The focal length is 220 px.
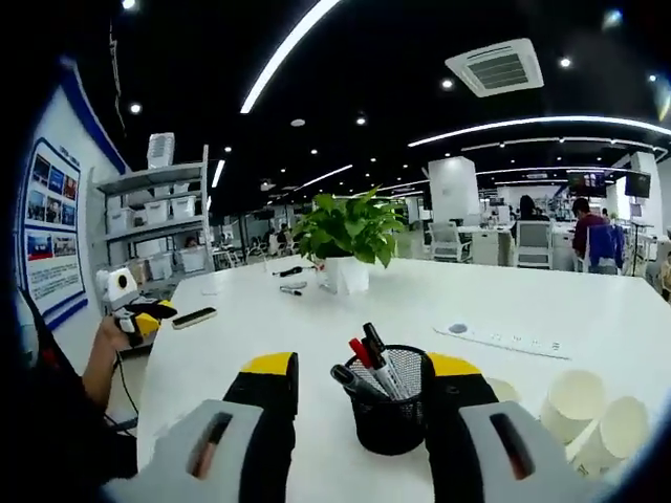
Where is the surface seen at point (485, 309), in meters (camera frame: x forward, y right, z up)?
(0.459, 0.324, -0.132)

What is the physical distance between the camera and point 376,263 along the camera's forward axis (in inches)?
46.55

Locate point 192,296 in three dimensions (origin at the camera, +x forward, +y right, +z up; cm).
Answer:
(82.7, -75.5, -19.0)

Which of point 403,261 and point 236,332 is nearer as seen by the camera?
point 236,332

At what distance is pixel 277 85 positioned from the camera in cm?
202.3

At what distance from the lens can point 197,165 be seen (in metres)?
1.739

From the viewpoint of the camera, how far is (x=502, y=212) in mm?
4293

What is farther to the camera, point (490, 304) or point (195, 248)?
point (195, 248)

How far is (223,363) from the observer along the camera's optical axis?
344 millimetres

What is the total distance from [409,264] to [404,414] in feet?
3.156

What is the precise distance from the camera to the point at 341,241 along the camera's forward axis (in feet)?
2.041

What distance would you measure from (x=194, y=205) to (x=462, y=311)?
8.382ft

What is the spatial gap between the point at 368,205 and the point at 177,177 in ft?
8.294

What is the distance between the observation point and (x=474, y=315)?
0.443 metres

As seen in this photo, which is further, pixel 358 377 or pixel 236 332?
pixel 236 332

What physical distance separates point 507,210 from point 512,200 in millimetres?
1001

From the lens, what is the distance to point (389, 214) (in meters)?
0.657
